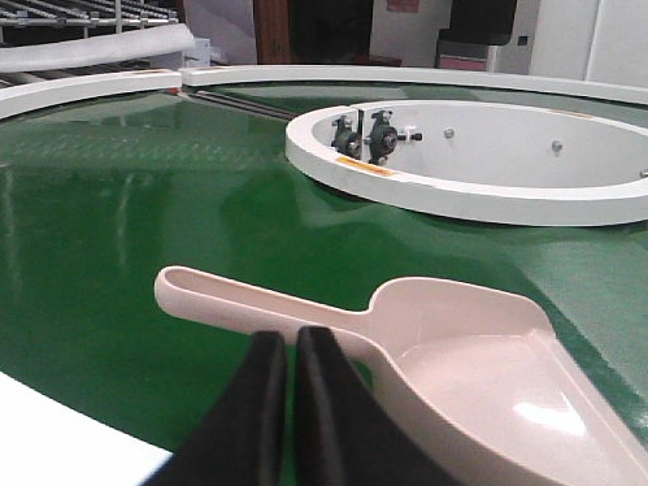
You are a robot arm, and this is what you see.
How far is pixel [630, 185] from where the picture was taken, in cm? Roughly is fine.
About 77 cm.
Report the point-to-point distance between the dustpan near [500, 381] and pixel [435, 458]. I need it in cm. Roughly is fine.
About 14 cm.
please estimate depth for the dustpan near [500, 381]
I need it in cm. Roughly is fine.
About 44 cm.
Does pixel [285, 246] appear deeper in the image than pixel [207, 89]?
No.
